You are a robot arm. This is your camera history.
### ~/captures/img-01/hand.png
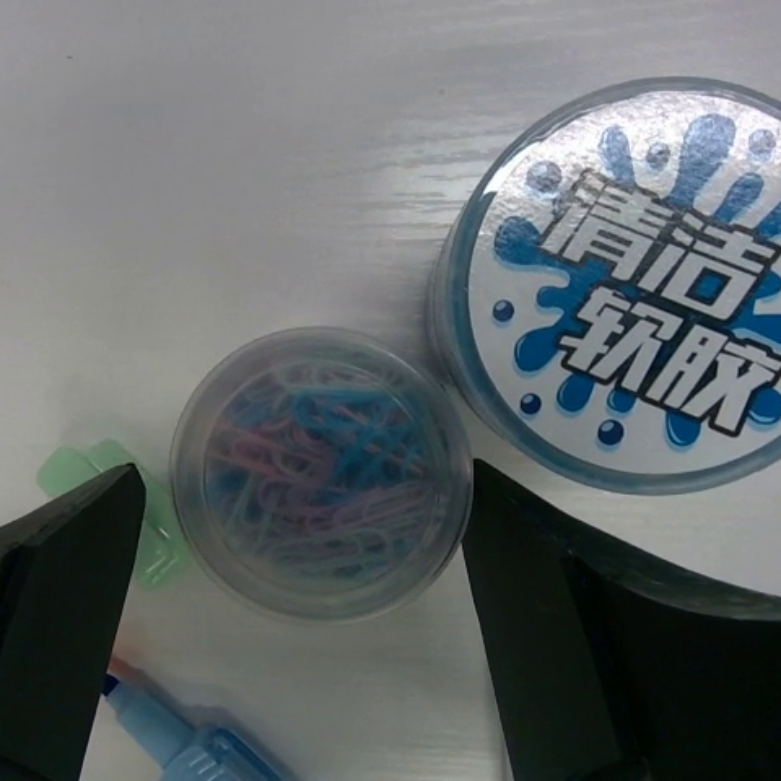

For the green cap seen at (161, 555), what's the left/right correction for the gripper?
left by 3.8 centimetres
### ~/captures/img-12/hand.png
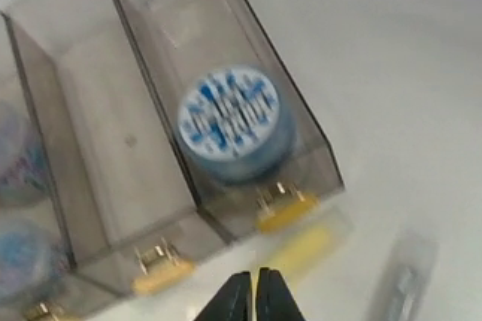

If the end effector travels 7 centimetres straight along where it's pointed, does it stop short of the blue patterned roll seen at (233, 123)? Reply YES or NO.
YES
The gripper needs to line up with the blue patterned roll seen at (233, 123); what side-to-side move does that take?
left by 1.7 centimetres
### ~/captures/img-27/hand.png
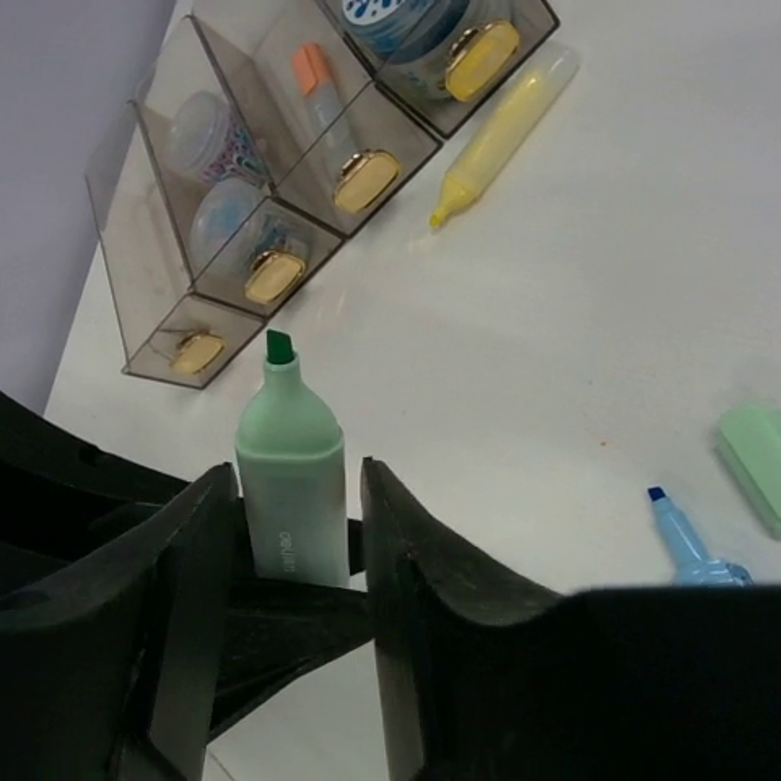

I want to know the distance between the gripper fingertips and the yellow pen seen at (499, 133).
24.6 centimetres
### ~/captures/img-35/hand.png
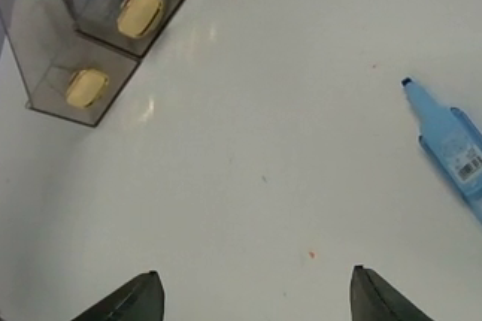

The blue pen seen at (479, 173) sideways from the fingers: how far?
right by 10.3 centimetres
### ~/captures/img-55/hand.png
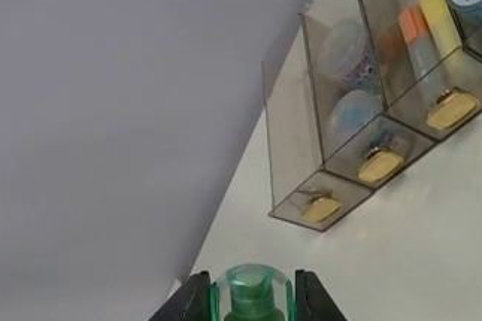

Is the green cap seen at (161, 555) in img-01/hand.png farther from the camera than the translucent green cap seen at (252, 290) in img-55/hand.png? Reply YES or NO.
YES
